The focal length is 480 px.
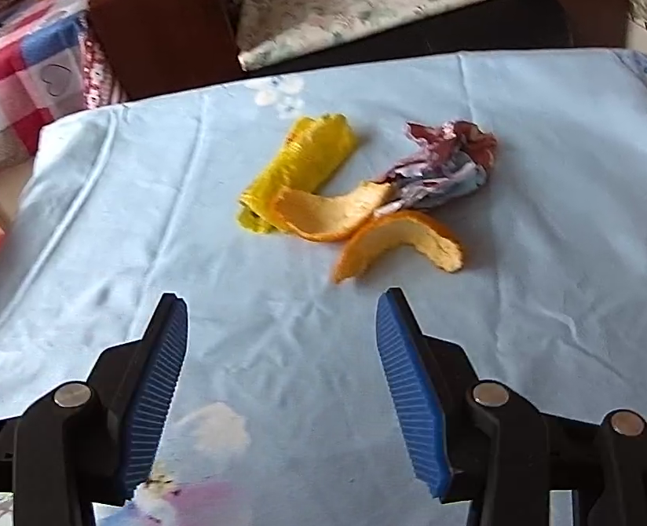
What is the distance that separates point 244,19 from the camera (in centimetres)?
69.2

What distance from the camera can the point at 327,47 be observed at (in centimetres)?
65.6

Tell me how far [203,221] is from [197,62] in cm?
42.1

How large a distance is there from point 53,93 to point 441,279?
2.218 ft

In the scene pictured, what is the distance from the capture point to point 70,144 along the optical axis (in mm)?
372

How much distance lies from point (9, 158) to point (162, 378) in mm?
797

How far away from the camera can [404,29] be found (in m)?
0.662

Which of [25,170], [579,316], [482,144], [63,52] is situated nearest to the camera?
[579,316]

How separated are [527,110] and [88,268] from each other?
0.320m

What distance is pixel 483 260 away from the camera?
0.245 m

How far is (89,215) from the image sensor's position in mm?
331

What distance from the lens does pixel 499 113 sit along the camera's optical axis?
31.1 cm

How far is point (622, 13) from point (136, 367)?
99.7cm

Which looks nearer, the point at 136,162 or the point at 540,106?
the point at 540,106

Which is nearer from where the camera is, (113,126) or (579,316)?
(579,316)

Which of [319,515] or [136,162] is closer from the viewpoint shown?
[319,515]

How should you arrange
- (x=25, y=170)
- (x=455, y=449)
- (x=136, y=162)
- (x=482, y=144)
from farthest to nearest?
(x=25, y=170) → (x=136, y=162) → (x=482, y=144) → (x=455, y=449)

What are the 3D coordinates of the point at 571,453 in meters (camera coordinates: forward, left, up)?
(0.073, -0.044, -0.035)

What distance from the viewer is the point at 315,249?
0.899 ft

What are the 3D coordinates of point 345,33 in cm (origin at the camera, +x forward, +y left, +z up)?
(65.1, -3.7, 33.3)

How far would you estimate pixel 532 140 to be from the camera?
11.36 inches

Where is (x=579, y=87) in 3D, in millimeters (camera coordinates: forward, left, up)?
(295, -186, 116)

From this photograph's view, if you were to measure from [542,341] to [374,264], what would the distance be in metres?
0.098
